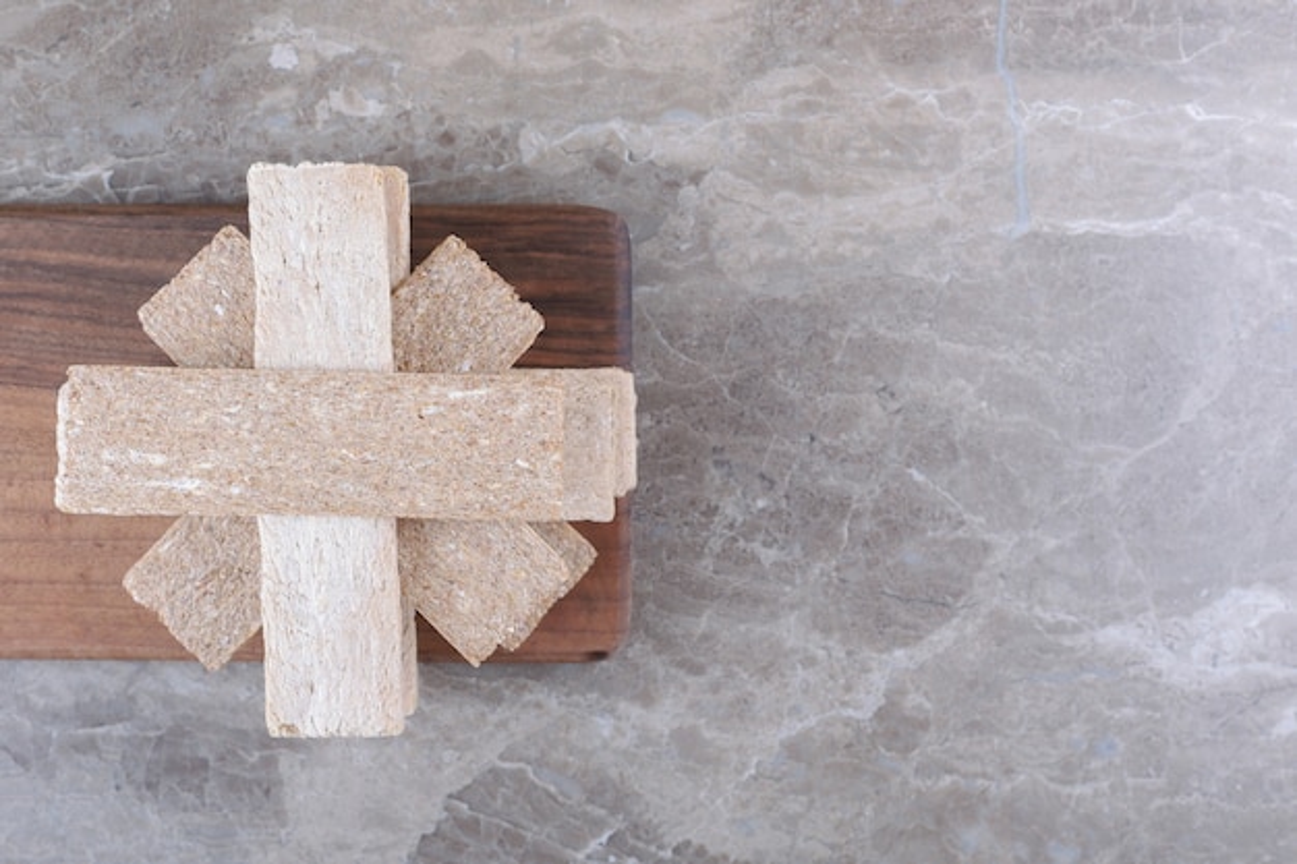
Can you tell how far the rectangular crispbread stick at (x=330, y=554) is from the camera? Round it.
0.37 m.
does the surface at (x=25, y=562) sit further than 1 m away from the lens
No.
Where along the depth axis is the surface at (x=1086, y=197), counting from the camera? Round it.
0.47 m.
From the camera, how far is the surface at (x=923, y=367)? Round it.
0.47 m.
How far away from the viewer does the surface at (x=496, y=27) sit? Round it.
0.46 m.
how far apart the rectangular crispbread stick at (x=330, y=554) and the surface at (x=25, y=562)
Round it.
0.11 m.
